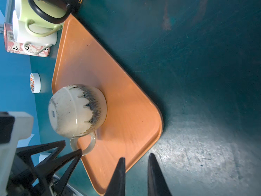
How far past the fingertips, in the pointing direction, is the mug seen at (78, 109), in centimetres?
around 10.9 centimetres
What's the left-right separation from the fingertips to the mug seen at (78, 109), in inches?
left 3.4 inches
